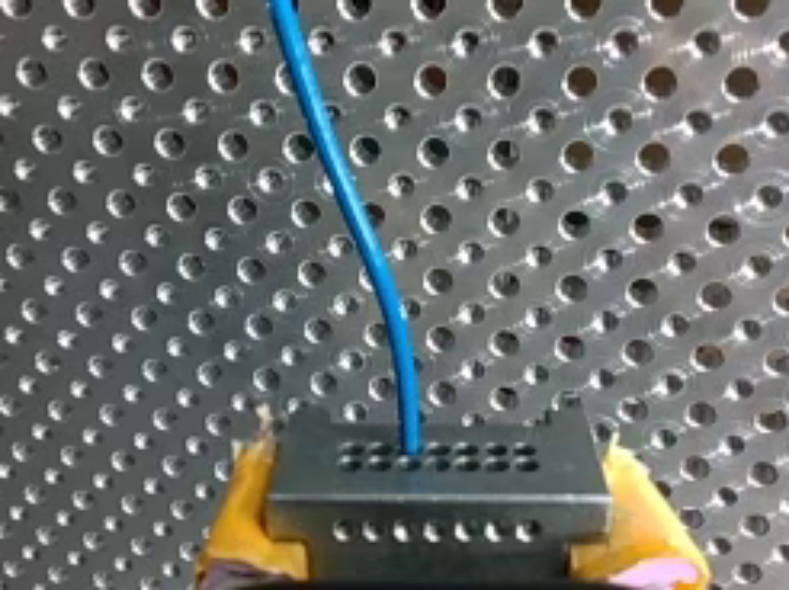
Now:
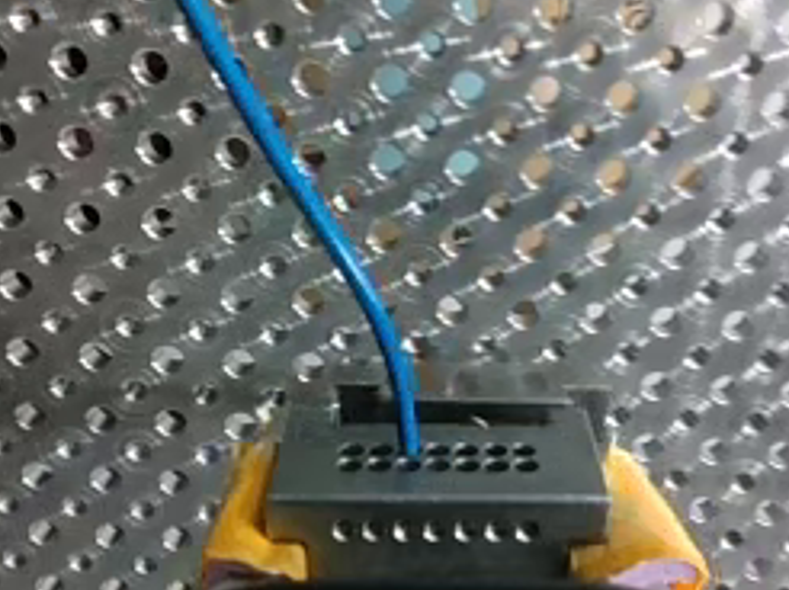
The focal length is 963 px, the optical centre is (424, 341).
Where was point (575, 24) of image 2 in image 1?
out of view
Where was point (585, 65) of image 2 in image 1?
out of view
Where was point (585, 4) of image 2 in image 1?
out of view
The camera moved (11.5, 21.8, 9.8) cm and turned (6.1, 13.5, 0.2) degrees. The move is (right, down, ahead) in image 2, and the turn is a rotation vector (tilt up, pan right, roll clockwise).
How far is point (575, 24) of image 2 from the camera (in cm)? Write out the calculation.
Match in image 1: out of view, so can't triangulate
Depth by eye: about 24.2 cm
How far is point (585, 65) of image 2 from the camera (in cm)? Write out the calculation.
Match in image 1: out of view, so can't triangulate
Depth by eye: about 24.6 cm
